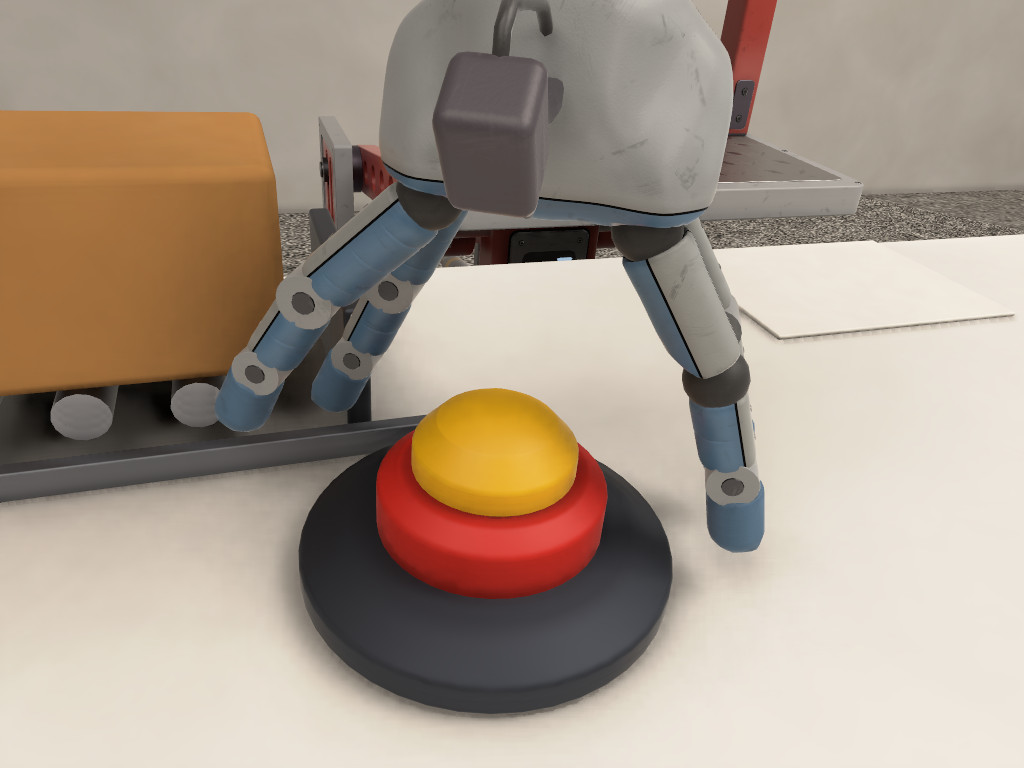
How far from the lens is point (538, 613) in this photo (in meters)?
0.220

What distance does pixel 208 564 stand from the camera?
9.97 inches

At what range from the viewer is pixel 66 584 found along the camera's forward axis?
0.792 feet

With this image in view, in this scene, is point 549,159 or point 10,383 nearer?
point 549,159

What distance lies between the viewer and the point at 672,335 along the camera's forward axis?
0.211 m

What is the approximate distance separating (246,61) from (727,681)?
2.668 metres

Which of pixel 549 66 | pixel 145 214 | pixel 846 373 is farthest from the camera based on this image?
pixel 846 373

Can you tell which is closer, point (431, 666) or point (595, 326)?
point (431, 666)

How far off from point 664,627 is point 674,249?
0.398 ft

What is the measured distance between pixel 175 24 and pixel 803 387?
254.5 cm

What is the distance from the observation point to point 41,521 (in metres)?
0.264

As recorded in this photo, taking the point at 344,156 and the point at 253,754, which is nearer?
the point at 253,754

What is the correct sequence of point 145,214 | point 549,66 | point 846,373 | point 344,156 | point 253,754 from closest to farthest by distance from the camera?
point 549,66, point 253,754, point 145,214, point 846,373, point 344,156

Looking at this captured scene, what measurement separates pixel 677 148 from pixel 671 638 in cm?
14.8

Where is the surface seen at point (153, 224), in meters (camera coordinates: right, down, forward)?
(-0.119, -0.053, 0.255)

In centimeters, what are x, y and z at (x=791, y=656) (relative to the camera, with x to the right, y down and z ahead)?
(8.7, 8.5, 23.9)

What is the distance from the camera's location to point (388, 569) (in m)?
0.230

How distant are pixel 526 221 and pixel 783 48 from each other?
2.999 metres

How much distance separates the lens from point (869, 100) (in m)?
3.313

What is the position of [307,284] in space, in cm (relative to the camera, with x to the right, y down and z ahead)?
(-6.0, -2.9, 22.4)

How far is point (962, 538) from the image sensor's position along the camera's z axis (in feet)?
0.965

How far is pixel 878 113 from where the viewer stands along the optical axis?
11.030ft

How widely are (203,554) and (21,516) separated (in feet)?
0.223
